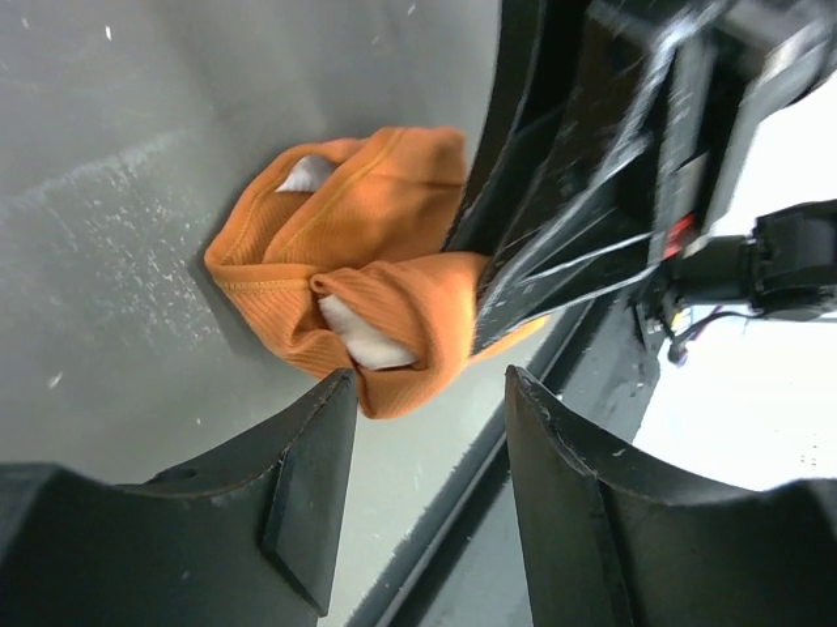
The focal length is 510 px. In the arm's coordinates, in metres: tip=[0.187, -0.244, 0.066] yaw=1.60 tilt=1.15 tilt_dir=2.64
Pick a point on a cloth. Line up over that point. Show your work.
Cloth: at (344, 218)
Spot straight below the gripper: (409, 378)
Gap right in the image ≈ 0.001 m
Gap up in the image ≈ 0.054 m
Image right, in the arm's axes = (cos(yaw), sin(yaw)) = (cos(1.60), sin(1.60)) = (-0.029, 1.000)
Image up, in the arm's axes = (-sin(yaw), cos(yaw)) = (-1.000, -0.029)
Move = gap right * image right + gap up * image up = 0.001 * (-0.029, 1.000) + 0.054 * (-1.000, -0.029) = (-0.054, -0.001) m
Goal = tip + move = (0.187, -0.244) + (-0.054, -0.001) = (0.133, -0.245) m
Length of the move = sqrt((-0.054)^2 + (-0.001)^2) = 0.054 m
Lined up before the move (within 0.02 m)? 0.054 >= 0.02, so no
